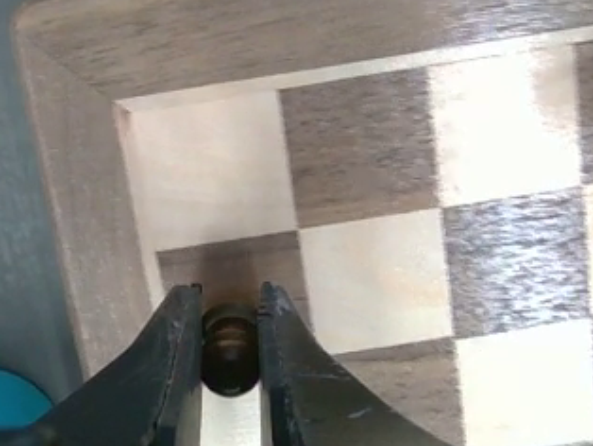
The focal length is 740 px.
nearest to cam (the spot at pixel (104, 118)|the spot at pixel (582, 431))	The spot at pixel (104, 118)
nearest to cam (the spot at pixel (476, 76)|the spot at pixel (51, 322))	The spot at pixel (476, 76)
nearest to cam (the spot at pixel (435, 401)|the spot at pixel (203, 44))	The spot at pixel (203, 44)
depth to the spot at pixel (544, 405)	17.3 cm
